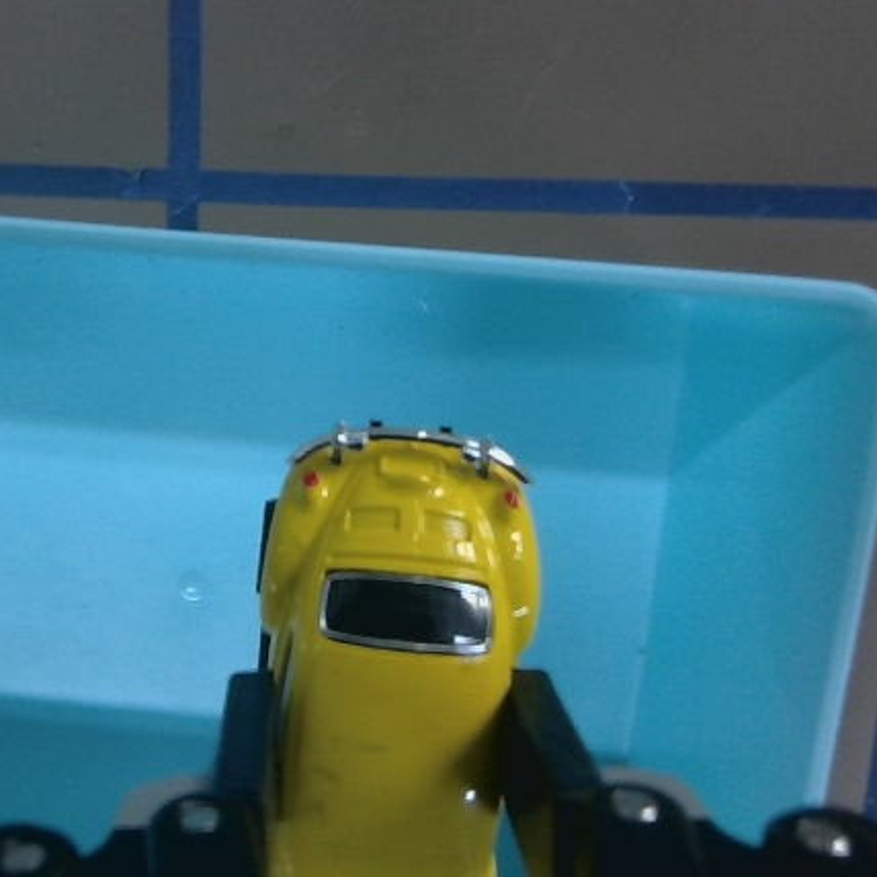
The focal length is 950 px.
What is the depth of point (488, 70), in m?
0.286
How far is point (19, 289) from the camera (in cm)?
30.0
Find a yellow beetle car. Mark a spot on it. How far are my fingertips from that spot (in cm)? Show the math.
Where the fingertips would meet: at (388, 735), depth ≈ 16.0 cm
Yellow beetle car: at (400, 554), depth ≈ 14.4 cm
Ahead = object depth − fingertip depth = 14.4 − 16.0 = -1.6 cm
Right of the fingertips ≈ 0.1 cm
Down from the fingertips ≈ -3.3 cm
Straight-line distance = √(ahead² + right² + down²) = √((-1.6)² + 0.1² + (-3.3)²) = 3.7 cm
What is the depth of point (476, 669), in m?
0.140
